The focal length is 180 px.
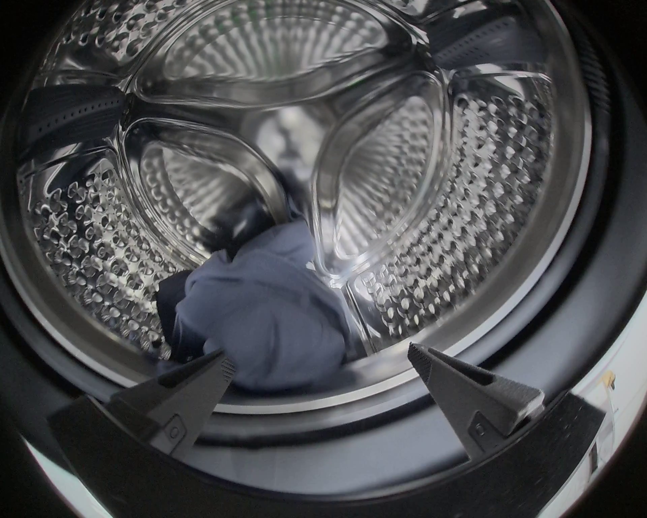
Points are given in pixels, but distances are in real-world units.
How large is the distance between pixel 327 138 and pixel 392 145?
0.093 meters

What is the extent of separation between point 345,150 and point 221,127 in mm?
149

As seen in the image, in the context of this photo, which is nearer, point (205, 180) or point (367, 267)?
point (205, 180)

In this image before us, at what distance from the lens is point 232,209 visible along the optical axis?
0.723 ft

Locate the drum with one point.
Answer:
[471, 169]

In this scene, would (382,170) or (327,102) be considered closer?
(327,102)

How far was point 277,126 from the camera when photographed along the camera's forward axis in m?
0.164

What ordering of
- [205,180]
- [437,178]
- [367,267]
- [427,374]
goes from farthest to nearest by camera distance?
[367,267] > [437,178] > [205,180] > [427,374]

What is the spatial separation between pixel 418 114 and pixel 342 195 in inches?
6.37

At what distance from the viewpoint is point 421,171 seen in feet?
0.742

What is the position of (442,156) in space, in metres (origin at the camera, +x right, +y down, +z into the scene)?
(0.175, -0.151, 0.205)

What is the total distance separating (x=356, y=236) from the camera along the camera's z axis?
28.2 cm

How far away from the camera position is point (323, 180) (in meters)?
0.203

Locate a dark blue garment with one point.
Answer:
(270, 318)

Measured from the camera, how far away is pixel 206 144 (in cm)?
16.2

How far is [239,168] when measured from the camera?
0.612ft

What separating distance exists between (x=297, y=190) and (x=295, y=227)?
0.047 m

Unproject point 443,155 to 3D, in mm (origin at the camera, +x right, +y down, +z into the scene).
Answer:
(177, -153, 202)

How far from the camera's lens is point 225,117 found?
148 mm
